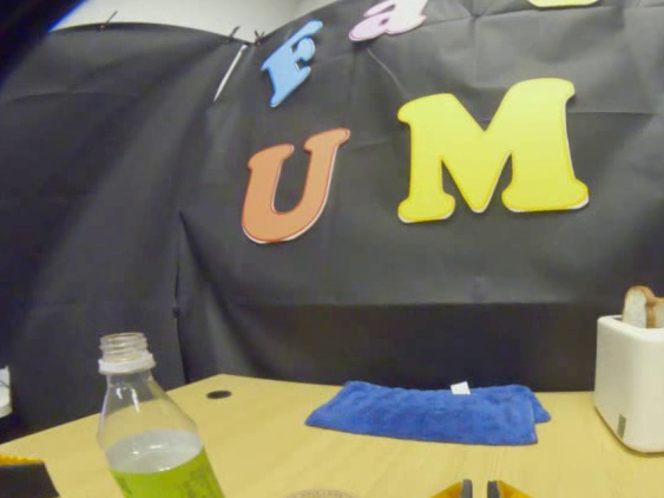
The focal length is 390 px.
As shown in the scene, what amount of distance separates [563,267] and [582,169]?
0.202 meters

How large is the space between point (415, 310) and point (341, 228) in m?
0.265

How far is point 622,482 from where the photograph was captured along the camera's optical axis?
20.7 centimetres

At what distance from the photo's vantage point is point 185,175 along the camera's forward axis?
123.0cm

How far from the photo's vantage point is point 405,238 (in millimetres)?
710

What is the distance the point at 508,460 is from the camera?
0.320 metres

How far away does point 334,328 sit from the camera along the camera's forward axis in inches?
30.47

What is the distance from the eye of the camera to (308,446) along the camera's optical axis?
438 millimetres

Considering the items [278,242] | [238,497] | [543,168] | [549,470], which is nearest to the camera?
[549,470]

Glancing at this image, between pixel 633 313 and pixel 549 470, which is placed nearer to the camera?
pixel 549 470

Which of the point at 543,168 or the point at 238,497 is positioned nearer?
the point at 238,497

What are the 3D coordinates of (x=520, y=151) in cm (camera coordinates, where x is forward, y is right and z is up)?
(59.9, 31.7, 21.4)

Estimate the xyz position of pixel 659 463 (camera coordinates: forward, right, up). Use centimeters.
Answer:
(21.1, 32.0, -24.9)

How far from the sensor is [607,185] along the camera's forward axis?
489 millimetres

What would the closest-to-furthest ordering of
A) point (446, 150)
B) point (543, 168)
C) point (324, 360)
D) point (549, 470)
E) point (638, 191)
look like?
point (549, 470)
point (638, 191)
point (543, 168)
point (446, 150)
point (324, 360)

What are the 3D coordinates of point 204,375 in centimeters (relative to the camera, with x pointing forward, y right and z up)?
(106.1, -42.4, -39.6)

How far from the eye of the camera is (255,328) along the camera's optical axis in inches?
36.55

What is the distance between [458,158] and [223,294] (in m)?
0.719

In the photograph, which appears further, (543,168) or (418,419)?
(543,168)

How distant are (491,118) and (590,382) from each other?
59.3cm

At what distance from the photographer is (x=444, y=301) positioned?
0.635m

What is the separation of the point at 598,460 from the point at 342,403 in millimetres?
413

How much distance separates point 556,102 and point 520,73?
11.9 cm
